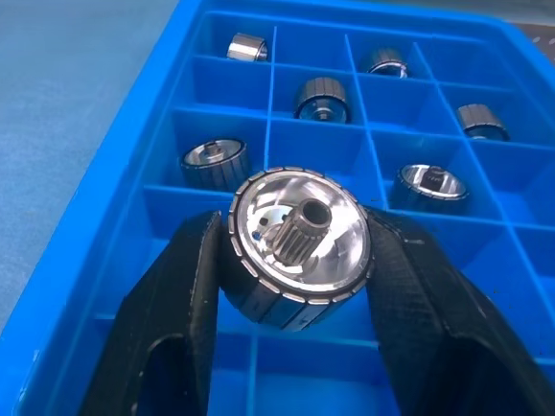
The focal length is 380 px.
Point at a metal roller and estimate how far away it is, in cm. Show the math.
Pixel: (217, 166)
Edges: (181, 165), (249, 165)
Size in the image = 249 - 181 = 68 px
Physical size: about 3.2 cm
Distance from the camera = focal length * physical size / size in the image = 380 * 3.2 / 68 = 17.9 cm
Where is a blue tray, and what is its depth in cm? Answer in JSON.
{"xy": [192, 95], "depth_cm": 23.1}
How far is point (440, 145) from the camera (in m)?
0.19
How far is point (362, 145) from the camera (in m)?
0.19
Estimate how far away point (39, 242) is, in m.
0.16
